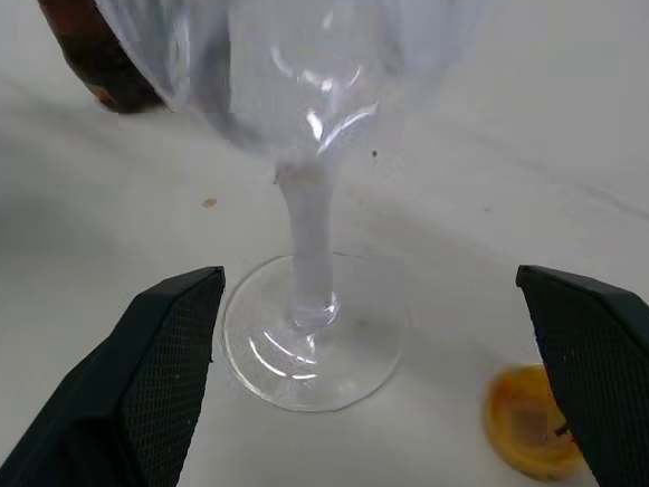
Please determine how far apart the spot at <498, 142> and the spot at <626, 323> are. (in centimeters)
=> Around 19.6 centimeters, point to point.
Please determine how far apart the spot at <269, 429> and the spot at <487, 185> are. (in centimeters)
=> Around 15.6 centimeters, point to point.
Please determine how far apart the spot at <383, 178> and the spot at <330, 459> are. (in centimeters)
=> Around 13.6 centimeters, point to point.
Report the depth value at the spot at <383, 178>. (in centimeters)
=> 22.3 centimeters or so.
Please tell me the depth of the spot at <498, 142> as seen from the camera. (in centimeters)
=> Somewhere near 24.5 centimeters.
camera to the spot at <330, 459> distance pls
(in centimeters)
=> Maybe 13.3 centimeters.
